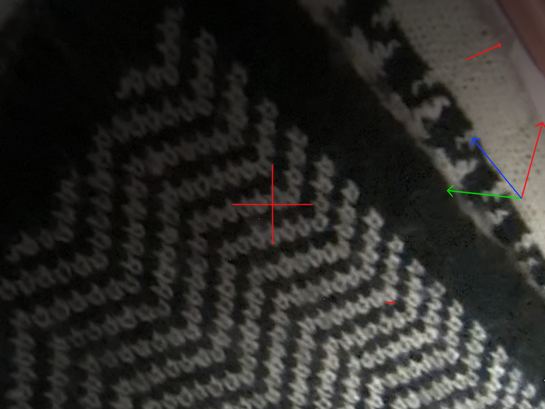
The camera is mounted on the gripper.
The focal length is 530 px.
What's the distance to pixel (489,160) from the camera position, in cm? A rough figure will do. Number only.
17

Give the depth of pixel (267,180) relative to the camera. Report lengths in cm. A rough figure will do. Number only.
14

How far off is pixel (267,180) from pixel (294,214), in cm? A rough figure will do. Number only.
1

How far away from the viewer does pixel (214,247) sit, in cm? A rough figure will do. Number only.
13

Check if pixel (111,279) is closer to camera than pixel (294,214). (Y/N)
Y.

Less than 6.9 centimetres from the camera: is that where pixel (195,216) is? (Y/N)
N.

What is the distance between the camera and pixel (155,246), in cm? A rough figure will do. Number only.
12

